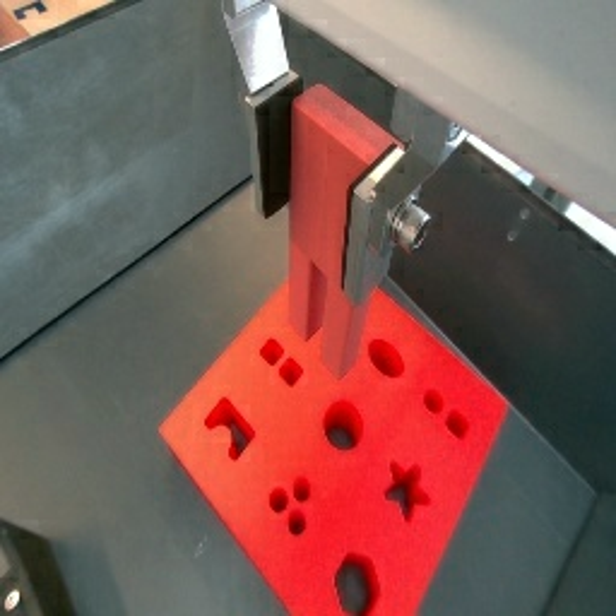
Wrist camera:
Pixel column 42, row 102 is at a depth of 17 inches.
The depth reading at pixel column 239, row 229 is 20 inches.
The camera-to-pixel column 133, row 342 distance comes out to 17 inches.
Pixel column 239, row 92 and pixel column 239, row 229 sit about 6 inches from each other.
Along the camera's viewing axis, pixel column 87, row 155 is 17 inches out.
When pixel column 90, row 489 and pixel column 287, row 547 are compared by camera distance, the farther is pixel column 90, row 489.
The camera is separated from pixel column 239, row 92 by 21 inches.
